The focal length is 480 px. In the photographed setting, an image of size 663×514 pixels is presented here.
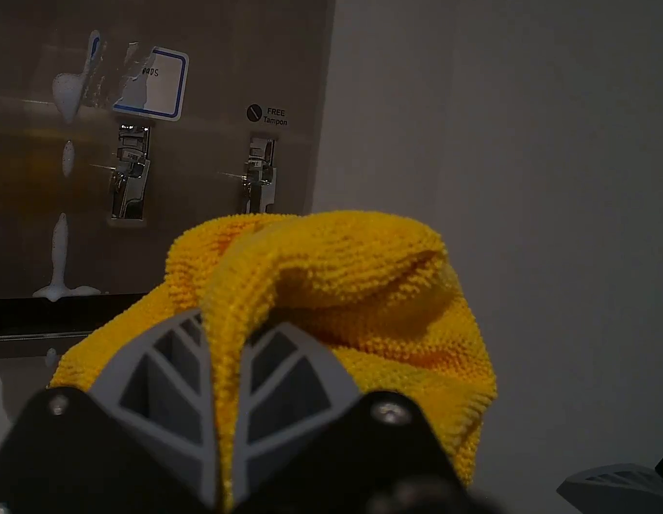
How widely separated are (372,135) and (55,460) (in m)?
0.572

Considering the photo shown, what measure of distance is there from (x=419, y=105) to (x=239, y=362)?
599mm

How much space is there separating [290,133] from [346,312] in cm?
37.3

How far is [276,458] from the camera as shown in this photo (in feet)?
0.249

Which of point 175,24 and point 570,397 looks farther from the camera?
point 570,397

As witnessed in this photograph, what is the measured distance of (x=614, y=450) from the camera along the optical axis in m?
0.558

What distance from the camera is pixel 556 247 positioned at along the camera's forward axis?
593 millimetres

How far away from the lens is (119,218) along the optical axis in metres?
0.373

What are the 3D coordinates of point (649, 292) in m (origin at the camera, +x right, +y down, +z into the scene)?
(0.341, 0.043, 0.525)

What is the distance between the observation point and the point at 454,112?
66.8 cm

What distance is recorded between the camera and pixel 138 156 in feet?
1.211

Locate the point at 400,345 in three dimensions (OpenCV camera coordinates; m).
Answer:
(0.017, 0.021, 0.121)

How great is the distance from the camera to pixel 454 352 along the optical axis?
131 millimetres

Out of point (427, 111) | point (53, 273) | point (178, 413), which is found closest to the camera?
point (178, 413)

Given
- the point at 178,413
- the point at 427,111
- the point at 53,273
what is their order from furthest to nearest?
the point at 427,111
the point at 53,273
the point at 178,413

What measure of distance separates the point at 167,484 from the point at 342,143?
0.534 m

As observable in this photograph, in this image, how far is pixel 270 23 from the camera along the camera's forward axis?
411 mm

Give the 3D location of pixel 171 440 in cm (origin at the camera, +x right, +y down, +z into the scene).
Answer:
(-2.6, 3.1, 7.8)

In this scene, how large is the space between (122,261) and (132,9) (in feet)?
0.702

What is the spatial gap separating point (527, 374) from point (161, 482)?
24.96 inches

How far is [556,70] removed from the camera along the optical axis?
56.6 centimetres

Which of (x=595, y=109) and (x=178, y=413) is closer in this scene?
(x=178, y=413)

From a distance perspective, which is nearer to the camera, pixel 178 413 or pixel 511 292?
pixel 178 413
